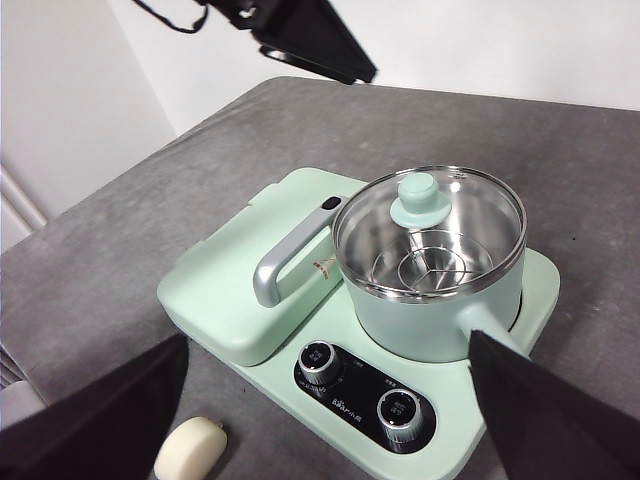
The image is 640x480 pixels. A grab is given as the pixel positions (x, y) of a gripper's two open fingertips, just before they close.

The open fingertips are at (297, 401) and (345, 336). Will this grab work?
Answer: No

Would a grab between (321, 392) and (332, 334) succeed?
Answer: No

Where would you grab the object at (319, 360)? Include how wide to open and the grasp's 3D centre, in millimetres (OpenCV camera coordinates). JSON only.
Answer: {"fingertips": [[300, 339], [339, 398]], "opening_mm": 73, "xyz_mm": [-8, 113, 395]}

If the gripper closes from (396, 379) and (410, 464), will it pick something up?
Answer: No

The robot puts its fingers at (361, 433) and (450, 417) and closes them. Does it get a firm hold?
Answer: Yes

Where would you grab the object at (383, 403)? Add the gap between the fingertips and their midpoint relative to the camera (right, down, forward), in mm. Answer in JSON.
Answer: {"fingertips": [[354, 410], [454, 426]], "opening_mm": 77, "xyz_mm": [57, 137, 345]}

